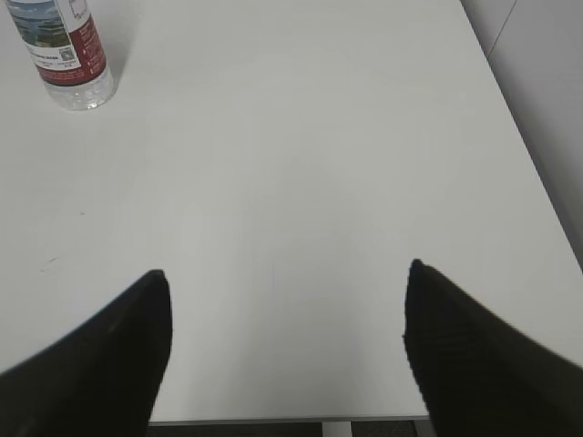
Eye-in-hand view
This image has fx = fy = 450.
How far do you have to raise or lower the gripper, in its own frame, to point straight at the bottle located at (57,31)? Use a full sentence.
The up/down move of the end effector in its own frame that lines it up with the bottle located at (57,31) is 4.7 centimeters up.
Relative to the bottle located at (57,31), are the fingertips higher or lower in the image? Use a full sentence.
The fingertips are lower in the image.
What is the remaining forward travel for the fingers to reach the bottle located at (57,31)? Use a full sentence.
The forward offset of the bottle located at (57,31) from the gripper's fingertips along the gripper's pointing direction is 31.2 centimeters.
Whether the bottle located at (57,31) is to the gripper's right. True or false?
false
